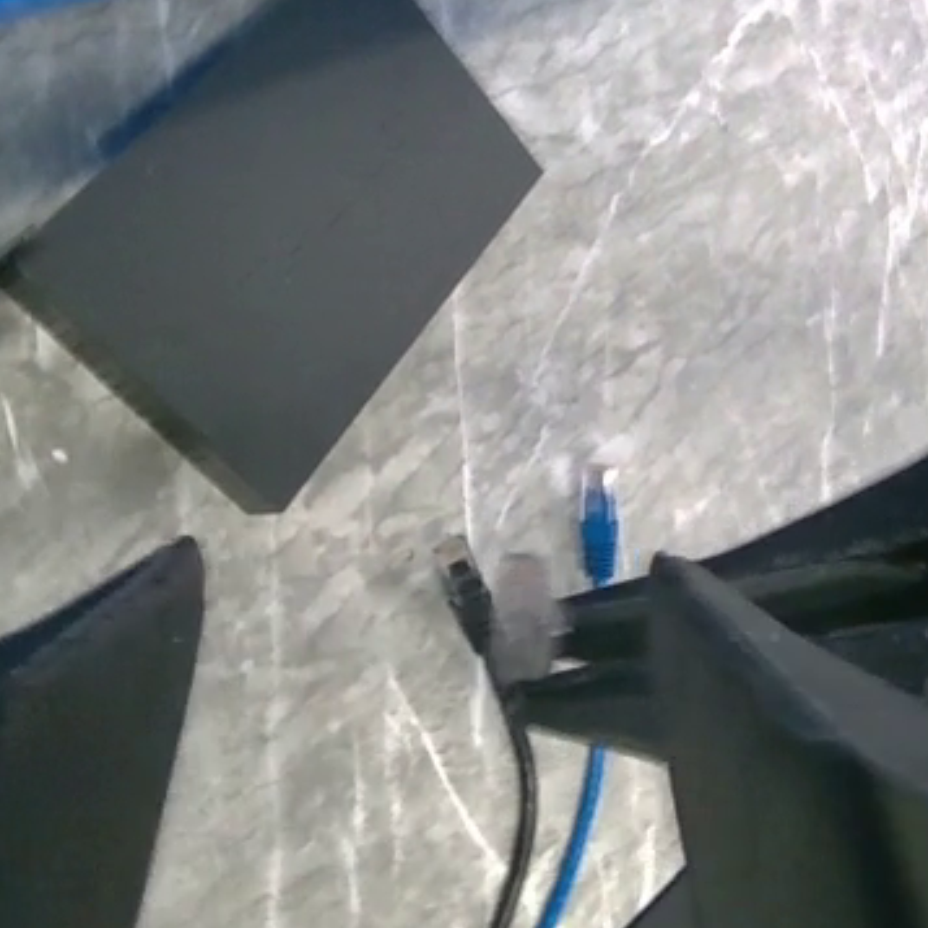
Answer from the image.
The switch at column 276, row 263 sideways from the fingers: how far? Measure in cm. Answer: left: 5.1 centimetres
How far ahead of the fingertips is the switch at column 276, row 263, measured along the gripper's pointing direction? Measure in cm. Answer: 14.9 centimetres
